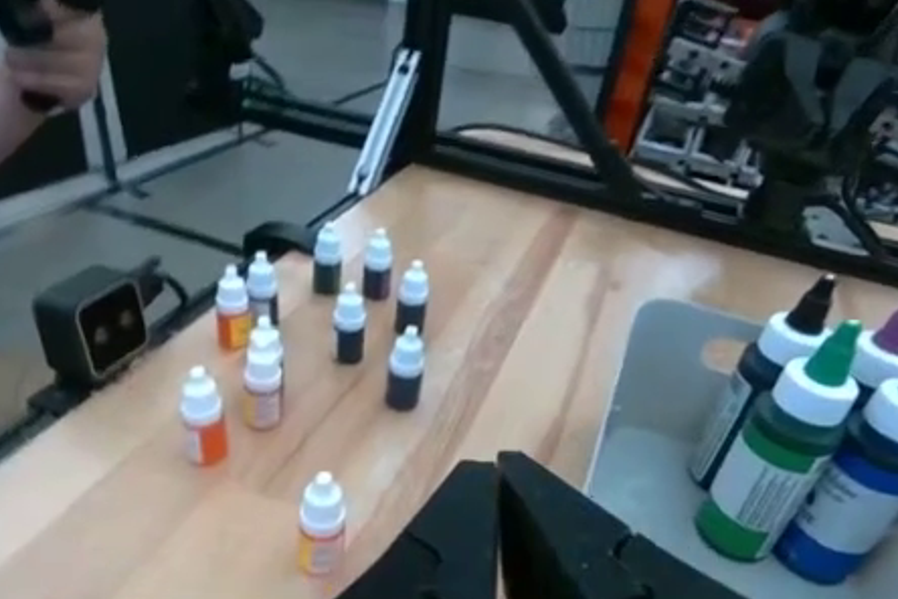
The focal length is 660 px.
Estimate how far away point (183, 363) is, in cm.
36.9
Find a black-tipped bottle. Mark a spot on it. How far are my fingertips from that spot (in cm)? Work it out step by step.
Where the fingertips would meet: at (497, 474), depth ~ 10.9 cm
Black-tipped bottle: at (789, 338), depth ~ 27.8 cm
Forward = object depth - fingertip depth = 27.8 - 10.9 = 16.9 cm
Right of the fingertips ~ 14.0 cm
Down from the fingertips ~ -2.8 cm
Distance = sqrt(forward**2 + right**2 + down**2) = sqrt(16.9**2 + 14.0**2 + (-2.8)**2) = 22.1 cm
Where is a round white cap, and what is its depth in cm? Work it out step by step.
Pixel: (814, 401)
Edge pixels: (779, 379), (849, 410)
Span in pixels = sqrt((849 - 779)**2 + (410 - 379)**2) = 77 px
True span ~ 2.8 cm
Depth = focal length * true span / span in pixels = 660 * 2.8 / 77 = 24.0 cm
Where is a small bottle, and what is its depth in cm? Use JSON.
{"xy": [322, 512], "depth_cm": 25.1}
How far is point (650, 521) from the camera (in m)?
0.315
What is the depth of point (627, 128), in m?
2.132
